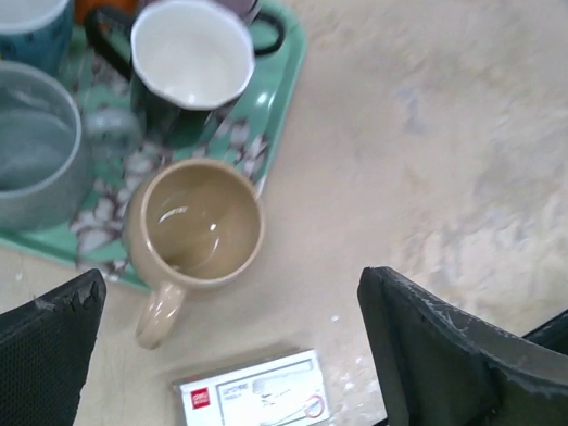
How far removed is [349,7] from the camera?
52.0cm

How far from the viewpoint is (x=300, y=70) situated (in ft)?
1.56

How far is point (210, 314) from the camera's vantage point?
0.39 m

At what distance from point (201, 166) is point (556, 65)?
541 millimetres

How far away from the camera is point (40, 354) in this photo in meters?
0.10

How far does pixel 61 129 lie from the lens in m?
0.37

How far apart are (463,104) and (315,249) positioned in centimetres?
26.4

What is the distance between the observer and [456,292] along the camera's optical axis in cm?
47.9

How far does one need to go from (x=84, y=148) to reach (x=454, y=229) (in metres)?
0.37

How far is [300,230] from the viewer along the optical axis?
433mm

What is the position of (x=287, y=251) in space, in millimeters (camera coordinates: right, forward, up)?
(2, 424, -34)

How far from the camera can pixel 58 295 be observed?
4.63 inches

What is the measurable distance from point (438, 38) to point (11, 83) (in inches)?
18.23

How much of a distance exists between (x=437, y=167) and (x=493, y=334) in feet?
1.43

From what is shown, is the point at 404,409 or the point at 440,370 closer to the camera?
the point at 440,370

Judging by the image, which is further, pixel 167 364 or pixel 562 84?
pixel 562 84

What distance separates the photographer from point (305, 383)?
1.202 ft

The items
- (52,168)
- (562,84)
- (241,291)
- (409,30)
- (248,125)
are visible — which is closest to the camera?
(52,168)

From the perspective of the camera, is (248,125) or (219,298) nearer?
(219,298)

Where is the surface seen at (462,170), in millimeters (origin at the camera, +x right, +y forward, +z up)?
(196, 520, 48)

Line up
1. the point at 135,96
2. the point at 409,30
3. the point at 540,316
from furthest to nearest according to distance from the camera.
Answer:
the point at 409,30, the point at 540,316, the point at 135,96

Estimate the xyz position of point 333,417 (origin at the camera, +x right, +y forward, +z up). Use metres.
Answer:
(0.042, 0.404, -0.174)

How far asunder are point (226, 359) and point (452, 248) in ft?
0.85
